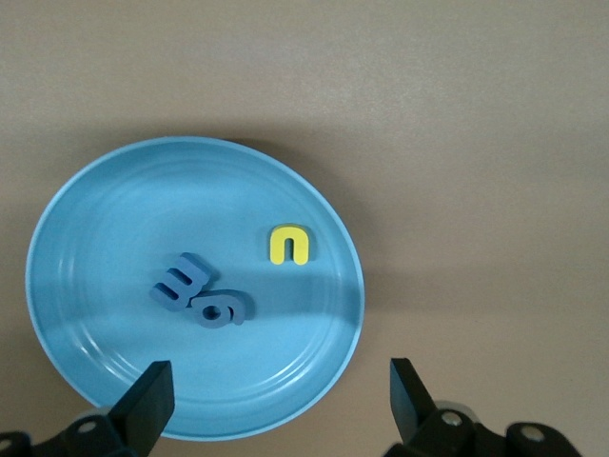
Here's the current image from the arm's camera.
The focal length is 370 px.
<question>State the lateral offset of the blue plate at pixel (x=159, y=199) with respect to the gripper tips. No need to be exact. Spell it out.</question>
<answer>Left by eight centimetres.</answer>
